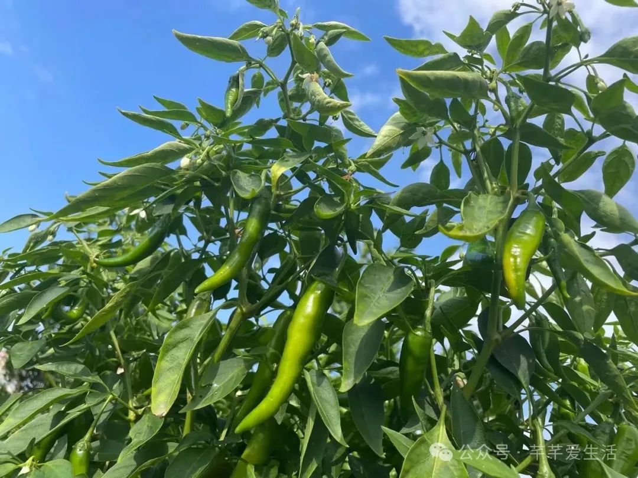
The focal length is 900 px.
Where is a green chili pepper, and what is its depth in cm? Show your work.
Position in the image: (293, 352)
Edge pixels: (245, 431), (325, 285)
Apparent size = √((325 - 245)² + (431 - 285)²) = 166 px
Physical size ≈ 12.8 cm
Distance = focal length · physical size / apparent size = 900 · 12.8 / 166 = 69.4 cm
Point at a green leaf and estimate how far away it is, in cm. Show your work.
Position in the image: (119, 189)
Edge pixels: (49, 217), (172, 170)
Apparent size = √((172 - 49)² + (217 - 170)²) = 132 px
Physical size ≈ 10.5 cm
Distance = focal length · physical size / apparent size = 900 · 10.5 / 132 = 71.6 cm
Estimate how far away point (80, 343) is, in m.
0.876
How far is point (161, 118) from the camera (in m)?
0.742
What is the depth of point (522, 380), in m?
0.674
